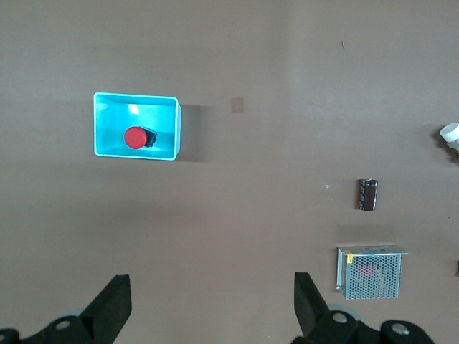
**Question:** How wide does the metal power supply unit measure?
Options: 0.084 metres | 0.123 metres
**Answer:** 0.123 metres

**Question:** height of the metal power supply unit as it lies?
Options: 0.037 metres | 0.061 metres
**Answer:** 0.037 metres

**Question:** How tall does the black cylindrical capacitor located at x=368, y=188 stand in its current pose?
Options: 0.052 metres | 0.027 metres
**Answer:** 0.027 metres

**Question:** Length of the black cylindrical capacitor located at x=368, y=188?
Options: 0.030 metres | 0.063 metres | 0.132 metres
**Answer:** 0.063 metres

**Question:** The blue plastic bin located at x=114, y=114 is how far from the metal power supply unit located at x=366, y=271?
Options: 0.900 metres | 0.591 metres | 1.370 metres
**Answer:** 0.591 metres

